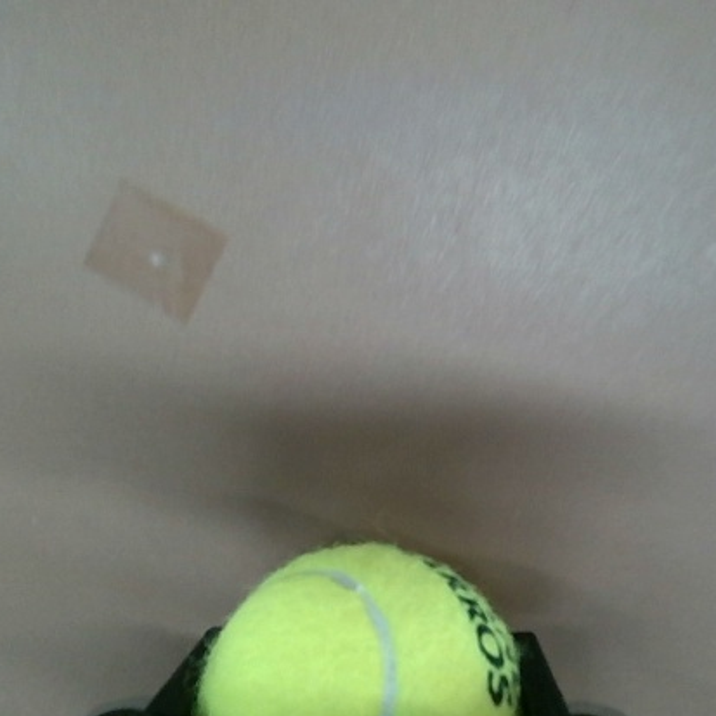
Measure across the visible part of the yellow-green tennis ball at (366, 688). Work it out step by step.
Physical size ≈ 6.1 cm
Edge pixels: (200, 688), (519, 688)
Size in pixels = 519 - 200 = 319 px
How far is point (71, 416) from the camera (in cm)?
16.7
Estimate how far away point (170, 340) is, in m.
0.163
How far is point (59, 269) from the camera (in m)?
0.163
